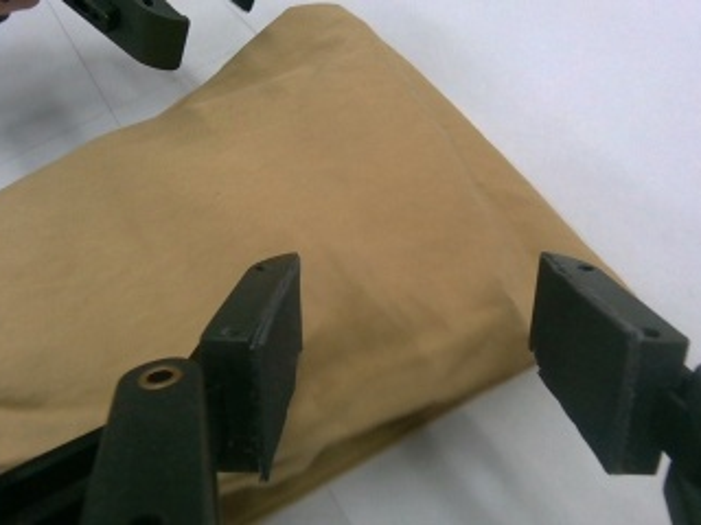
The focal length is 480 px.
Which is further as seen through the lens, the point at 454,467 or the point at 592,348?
the point at 454,467

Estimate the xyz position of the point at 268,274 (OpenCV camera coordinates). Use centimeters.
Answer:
(-1.6, 0.2, 9.4)

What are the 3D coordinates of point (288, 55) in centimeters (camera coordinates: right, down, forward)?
(-3.2, -10.6, 24.5)

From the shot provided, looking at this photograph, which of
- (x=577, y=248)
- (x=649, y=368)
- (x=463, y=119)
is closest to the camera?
(x=649, y=368)

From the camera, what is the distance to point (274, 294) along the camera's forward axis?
8.4 centimetres

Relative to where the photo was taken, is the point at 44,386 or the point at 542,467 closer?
the point at 542,467

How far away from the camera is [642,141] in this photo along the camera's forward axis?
0.648ft

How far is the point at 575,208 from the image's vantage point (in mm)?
184

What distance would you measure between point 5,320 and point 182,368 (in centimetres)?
15.5

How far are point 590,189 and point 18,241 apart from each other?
0.24 meters

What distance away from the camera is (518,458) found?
0.457 feet

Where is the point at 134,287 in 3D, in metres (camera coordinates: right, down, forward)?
(-0.081, 0.009, 0.183)

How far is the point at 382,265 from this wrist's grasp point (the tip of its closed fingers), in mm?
59

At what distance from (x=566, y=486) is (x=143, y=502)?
0.416 ft

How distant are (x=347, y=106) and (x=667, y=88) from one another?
0.487ft

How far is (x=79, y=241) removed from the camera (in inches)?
7.85

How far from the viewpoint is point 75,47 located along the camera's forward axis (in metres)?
0.30

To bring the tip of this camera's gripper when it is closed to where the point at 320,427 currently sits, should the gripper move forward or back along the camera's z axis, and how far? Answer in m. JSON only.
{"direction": "forward", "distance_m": 0.025}

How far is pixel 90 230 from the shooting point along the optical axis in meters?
0.20

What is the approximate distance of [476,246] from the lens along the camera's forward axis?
6.75 inches

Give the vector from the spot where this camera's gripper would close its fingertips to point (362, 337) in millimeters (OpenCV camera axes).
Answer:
(-10, 18, 42)

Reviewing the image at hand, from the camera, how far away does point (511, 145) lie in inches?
8.17

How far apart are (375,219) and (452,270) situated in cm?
3.6

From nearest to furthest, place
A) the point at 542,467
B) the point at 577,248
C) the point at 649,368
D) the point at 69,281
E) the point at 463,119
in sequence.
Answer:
1. the point at 649,368
2. the point at 542,467
3. the point at 577,248
4. the point at 69,281
5. the point at 463,119

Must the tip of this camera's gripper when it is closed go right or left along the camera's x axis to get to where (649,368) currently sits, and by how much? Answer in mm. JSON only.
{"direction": "right", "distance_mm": 28}

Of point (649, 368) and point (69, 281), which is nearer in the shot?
point (649, 368)

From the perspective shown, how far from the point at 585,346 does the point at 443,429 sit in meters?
0.08
